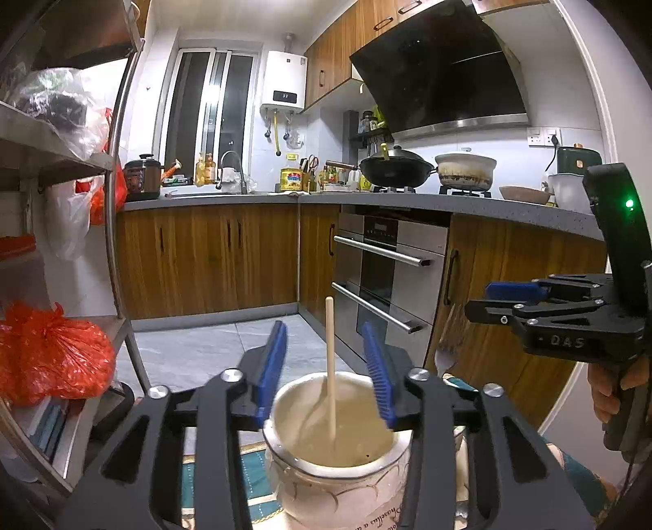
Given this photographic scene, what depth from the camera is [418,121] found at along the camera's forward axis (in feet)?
3.774

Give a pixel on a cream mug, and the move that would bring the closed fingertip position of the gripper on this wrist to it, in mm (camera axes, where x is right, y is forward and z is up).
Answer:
[338,481], offset (8, -45, -66)

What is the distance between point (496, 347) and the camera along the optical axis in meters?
0.479

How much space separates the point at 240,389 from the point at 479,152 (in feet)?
4.330

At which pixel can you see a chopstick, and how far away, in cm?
(331, 366), 15.3 cm

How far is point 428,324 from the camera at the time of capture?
0.691 meters

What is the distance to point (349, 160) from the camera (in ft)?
6.030

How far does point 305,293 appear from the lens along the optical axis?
155.0 cm

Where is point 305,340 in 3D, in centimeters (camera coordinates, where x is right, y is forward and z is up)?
(-10.2, 138.3, -41.3)

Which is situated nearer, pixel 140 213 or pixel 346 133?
pixel 140 213

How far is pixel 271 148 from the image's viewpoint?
72.86 inches

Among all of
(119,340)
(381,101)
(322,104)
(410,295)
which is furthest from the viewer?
(322,104)

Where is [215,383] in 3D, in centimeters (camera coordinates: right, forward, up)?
(-3.7, 7.3, -4.0)

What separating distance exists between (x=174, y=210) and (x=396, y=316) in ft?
4.006

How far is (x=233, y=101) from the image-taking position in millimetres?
1714

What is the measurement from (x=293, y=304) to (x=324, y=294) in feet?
1.384

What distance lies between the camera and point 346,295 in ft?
3.647

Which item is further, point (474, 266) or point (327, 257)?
point (327, 257)

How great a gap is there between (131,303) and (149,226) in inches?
19.03
